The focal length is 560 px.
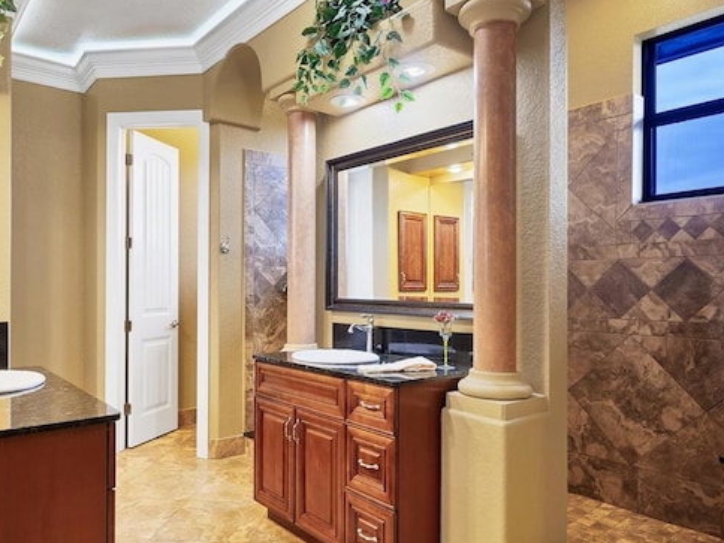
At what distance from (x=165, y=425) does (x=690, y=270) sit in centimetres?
386

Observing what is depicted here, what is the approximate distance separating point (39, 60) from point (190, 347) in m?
2.54

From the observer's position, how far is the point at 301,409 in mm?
2608

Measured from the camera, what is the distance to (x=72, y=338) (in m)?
4.21

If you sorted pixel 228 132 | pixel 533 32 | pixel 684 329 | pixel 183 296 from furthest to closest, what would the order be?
1. pixel 183 296
2. pixel 228 132
3. pixel 684 329
4. pixel 533 32

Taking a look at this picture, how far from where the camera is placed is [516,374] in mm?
2154

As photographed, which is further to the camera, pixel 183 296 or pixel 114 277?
pixel 183 296

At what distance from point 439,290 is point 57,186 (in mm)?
3117

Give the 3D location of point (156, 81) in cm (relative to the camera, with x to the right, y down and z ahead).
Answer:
(-152, -140, 408)

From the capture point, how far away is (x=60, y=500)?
62.8 inches

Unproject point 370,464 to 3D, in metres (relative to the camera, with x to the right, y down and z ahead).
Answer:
(0.03, 0.79, 2.25)

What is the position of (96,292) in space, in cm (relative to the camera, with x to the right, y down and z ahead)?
(-201, 16, 412)

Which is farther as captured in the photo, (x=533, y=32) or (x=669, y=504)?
(x=669, y=504)

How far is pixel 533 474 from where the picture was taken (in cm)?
213

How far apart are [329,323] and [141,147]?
2.12 metres

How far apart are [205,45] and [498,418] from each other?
319 cm

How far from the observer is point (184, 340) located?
491 cm

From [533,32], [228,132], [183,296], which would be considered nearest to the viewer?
[533,32]

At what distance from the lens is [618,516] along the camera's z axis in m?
2.89

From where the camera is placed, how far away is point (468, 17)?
7.33ft

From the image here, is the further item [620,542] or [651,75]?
[651,75]

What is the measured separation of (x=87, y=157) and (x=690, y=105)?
4027mm

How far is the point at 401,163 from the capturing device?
3.02 metres
